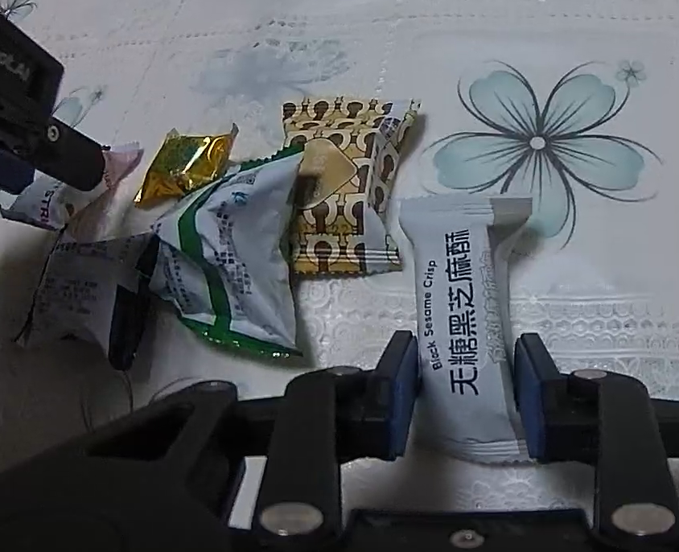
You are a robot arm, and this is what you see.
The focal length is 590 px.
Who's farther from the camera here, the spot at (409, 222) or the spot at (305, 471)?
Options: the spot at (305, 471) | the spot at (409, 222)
the spot at (409, 222)
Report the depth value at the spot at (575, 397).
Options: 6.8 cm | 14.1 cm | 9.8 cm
9.8 cm
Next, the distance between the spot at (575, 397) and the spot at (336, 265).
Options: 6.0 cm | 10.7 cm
10.7 cm
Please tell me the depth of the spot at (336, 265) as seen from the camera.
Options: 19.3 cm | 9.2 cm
19.3 cm
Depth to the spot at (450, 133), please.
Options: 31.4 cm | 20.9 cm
20.9 cm
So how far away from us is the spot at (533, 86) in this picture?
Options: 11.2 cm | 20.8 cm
20.8 cm
